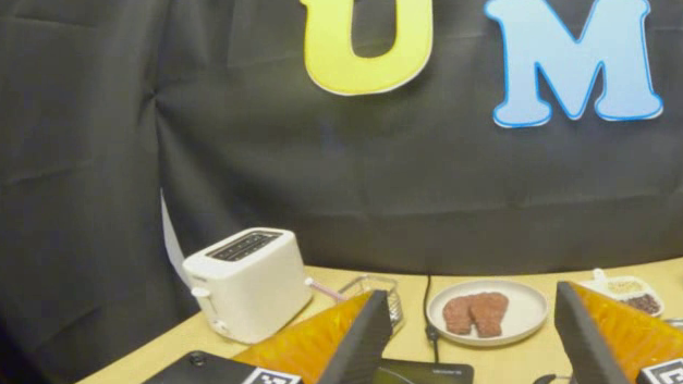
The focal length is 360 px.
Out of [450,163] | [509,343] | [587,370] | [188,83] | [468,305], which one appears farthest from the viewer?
[188,83]

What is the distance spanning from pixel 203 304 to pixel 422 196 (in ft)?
1.711

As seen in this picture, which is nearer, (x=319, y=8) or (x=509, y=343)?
(x=509, y=343)

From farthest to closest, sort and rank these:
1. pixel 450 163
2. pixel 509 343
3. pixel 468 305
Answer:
1. pixel 450 163
2. pixel 468 305
3. pixel 509 343

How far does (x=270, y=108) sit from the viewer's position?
0.842 m

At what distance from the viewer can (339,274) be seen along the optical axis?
859mm

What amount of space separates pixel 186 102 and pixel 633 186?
1175 mm

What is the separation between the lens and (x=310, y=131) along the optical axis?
813mm

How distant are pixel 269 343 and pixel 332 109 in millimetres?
715

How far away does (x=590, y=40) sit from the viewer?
0.512 metres

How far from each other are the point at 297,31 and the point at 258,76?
0.538 ft

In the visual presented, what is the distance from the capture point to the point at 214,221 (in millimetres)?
1000

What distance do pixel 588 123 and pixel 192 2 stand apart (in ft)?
3.914

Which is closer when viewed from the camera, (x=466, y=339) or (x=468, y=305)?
(x=466, y=339)

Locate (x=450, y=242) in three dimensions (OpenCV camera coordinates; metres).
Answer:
(0.236, 0.131, 0.745)

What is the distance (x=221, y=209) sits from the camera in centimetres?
97.9

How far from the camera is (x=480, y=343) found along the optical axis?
47.9 centimetres

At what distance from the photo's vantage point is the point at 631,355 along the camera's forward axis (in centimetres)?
6.7

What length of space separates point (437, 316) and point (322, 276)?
34.1cm

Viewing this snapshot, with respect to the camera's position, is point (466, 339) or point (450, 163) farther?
point (450, 163)

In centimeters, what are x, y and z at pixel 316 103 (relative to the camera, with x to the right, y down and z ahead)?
(-6.6, -22.7, 79.1)

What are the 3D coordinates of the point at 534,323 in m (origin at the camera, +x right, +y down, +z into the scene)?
(0.303, 0.274, 0.495)

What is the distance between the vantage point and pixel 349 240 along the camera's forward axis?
0.854 m
